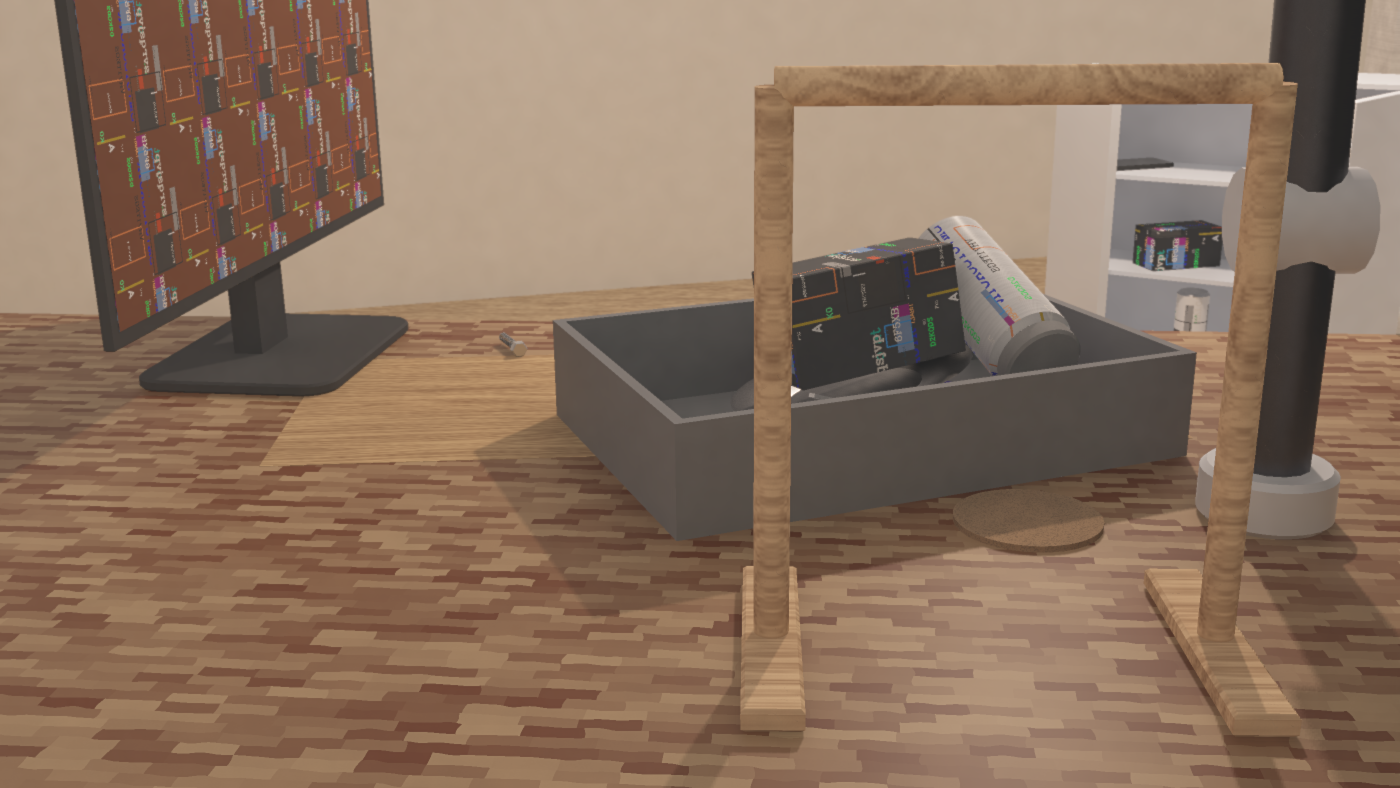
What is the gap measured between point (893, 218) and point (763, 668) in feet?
13.34

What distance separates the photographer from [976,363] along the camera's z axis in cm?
121.8

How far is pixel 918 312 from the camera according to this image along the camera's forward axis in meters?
1.02

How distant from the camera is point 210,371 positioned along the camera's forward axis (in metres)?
1.19

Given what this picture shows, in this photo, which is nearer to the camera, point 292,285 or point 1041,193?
point 292,285

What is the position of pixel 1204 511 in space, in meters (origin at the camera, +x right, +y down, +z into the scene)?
(0.313, 0.073, 0.899)

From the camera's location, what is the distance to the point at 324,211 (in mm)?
1341

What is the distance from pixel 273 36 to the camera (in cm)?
122.0

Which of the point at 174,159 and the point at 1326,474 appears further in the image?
the point at 174,159

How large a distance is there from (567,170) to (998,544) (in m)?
3.60

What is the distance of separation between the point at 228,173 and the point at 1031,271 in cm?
379.5

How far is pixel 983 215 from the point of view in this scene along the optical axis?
474.9cm

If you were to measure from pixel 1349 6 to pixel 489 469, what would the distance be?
603mm

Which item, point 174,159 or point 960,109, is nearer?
point 174,159

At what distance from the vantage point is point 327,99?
1.34 meters

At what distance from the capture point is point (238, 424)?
109.6cm

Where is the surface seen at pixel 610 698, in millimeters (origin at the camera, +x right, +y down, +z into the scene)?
(-43, 147, 701)
